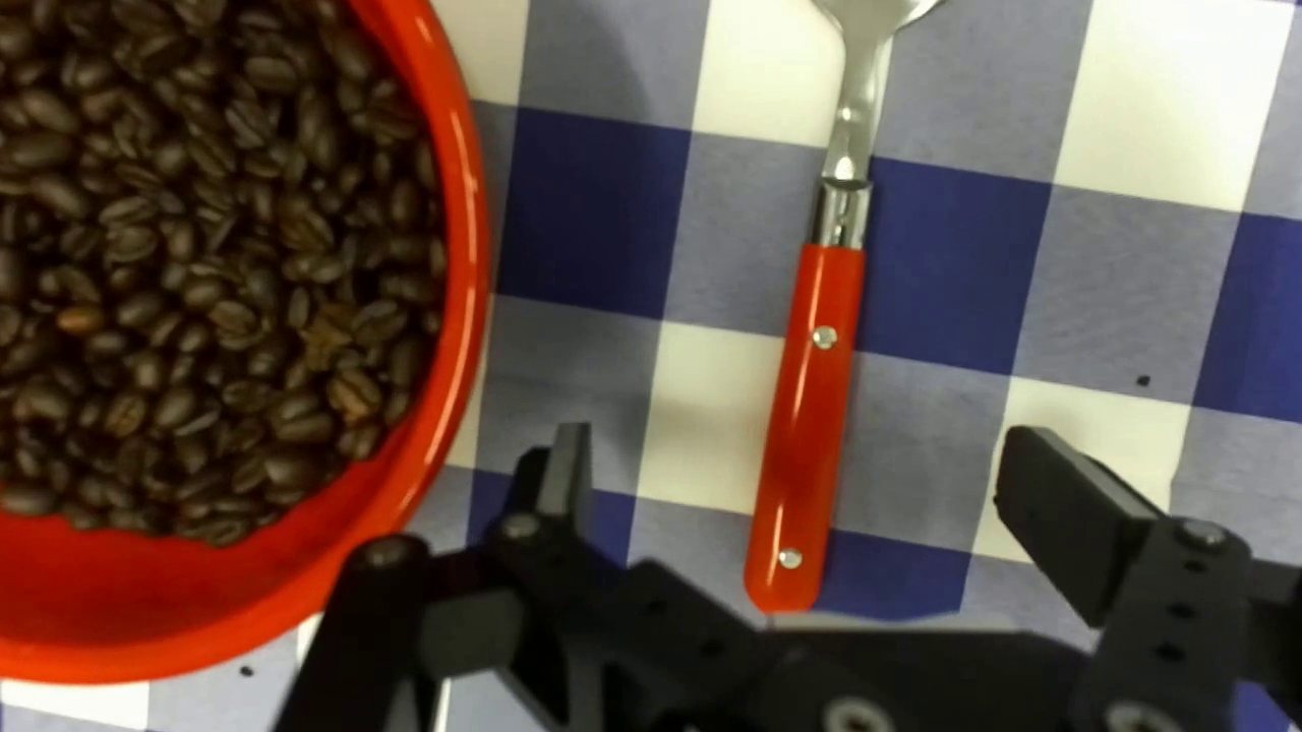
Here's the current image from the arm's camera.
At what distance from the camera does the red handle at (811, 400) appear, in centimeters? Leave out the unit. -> 16
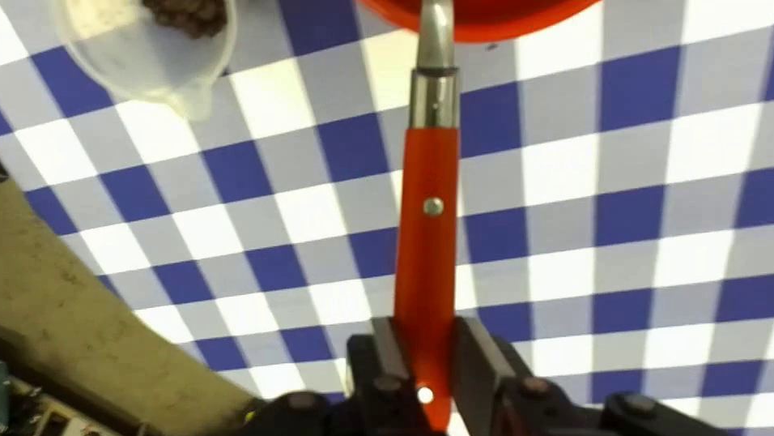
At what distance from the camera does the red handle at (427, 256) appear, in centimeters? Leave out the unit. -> 16
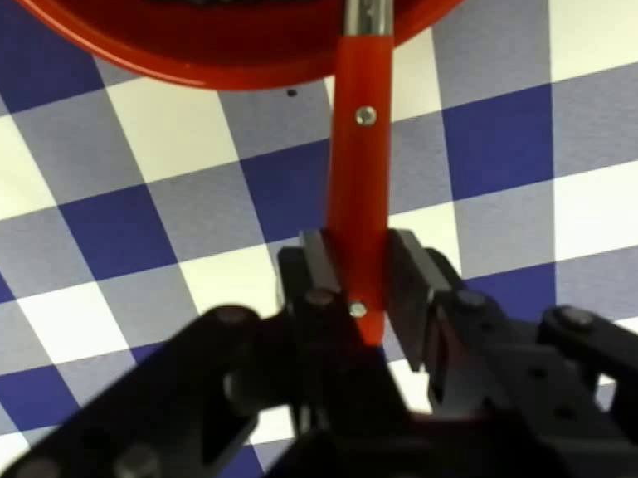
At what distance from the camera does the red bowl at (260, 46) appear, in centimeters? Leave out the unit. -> 18
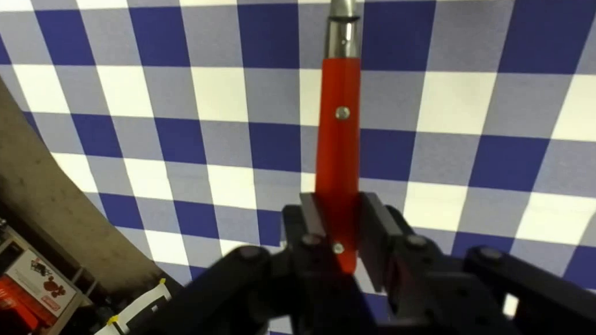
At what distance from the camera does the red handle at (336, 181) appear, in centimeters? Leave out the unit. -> 16
